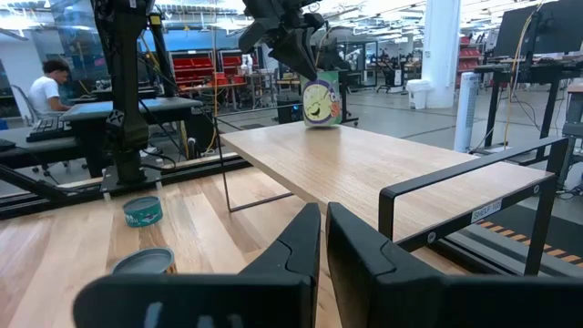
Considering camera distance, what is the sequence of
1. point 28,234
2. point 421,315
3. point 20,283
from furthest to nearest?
point 28,234
point 20,283
point 421,315

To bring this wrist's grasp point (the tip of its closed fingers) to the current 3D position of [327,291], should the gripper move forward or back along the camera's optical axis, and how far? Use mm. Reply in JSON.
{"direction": "forward", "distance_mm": 228}

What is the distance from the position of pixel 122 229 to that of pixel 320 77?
416 millimetres

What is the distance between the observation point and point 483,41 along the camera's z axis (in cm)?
363.7

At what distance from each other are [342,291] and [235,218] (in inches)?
17.76

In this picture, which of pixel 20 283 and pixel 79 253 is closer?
pixel 20 283

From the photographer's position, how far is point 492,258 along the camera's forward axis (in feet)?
1.202

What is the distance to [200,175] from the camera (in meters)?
0.723

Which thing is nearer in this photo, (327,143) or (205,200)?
(327,143)

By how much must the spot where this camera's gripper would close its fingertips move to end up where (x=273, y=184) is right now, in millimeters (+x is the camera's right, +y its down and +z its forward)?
(-60, 20, 534)

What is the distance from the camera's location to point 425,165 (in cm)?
28.6

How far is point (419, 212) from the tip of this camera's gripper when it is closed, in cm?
11.9

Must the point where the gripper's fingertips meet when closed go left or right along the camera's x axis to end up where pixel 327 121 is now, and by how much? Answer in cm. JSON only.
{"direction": "right", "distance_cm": 3.7}

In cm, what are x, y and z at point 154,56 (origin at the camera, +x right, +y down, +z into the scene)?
(-72.4, -56.2, 151.1)

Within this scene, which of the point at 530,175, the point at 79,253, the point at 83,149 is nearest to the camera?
the point at 530,175

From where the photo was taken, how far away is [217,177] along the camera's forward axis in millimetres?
714

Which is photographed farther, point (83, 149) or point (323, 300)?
point (83, 149)

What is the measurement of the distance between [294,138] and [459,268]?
269mm

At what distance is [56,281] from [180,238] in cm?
15.9

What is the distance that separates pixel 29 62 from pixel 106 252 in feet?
12.020

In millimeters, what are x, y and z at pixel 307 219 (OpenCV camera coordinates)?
(3, 15, 88)

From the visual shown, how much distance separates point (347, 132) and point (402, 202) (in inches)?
9.20

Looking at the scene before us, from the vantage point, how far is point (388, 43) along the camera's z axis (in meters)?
3.983

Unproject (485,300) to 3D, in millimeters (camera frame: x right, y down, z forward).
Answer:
(23, 16, 37)

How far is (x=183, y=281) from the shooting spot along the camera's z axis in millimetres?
36

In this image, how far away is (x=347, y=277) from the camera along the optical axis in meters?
0.077

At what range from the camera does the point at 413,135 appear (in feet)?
9.004
